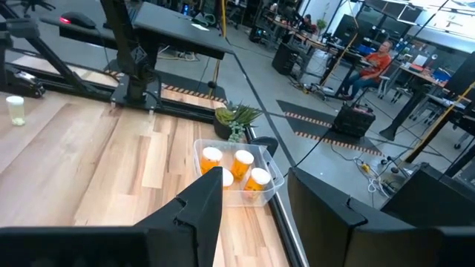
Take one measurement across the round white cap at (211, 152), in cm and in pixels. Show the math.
Physical size: about 4.4 cm
Edges: (203, 150), (221, 156)
Size in the image = sqrt((221 - 203)^2 + (156 - 150)^2) = 19 px
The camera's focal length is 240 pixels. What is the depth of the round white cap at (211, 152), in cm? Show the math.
Depth = focal length * physical size / size in the image = 240 * 4.4 / 19 = 55.6 cm
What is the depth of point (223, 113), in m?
0.734
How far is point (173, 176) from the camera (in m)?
0.552
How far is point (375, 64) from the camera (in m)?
4.261
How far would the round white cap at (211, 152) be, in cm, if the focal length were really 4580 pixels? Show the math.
Depth = focal length * physical size / size in the image = 4580 * 4.4 / 19 = 1060.6 cm
